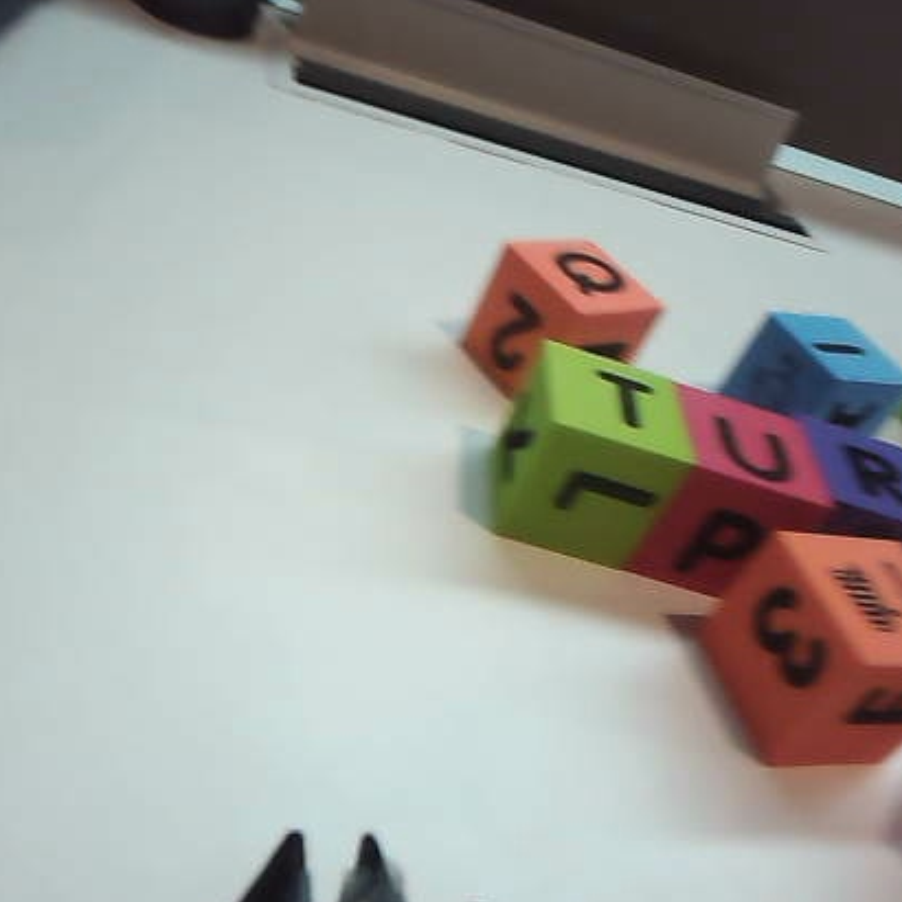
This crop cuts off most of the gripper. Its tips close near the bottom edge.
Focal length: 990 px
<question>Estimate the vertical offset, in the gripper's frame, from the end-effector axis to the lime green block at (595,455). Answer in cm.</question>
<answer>Go 6.8cm down.</answer>
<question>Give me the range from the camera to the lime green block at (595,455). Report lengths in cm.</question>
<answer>31.4cm.</answer>
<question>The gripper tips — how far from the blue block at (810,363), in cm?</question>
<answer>About 37.3cm straight-line.</answer>
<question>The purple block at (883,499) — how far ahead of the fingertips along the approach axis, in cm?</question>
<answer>Looks like 23.0cm.</answer>
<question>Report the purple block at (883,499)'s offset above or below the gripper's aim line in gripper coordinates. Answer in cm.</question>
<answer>It's 9.3cm down in the gripper's frame.</answer>
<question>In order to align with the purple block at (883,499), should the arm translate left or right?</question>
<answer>It's right for the purple block at (883,499).</answer>
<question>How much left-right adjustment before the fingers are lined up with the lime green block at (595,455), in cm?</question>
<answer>Approximately 6.1cm to the right.</answer>
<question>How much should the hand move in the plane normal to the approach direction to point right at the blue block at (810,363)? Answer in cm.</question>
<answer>It's 16.6cm to the right and 8.2cm down in the gripper's frame.</answer>
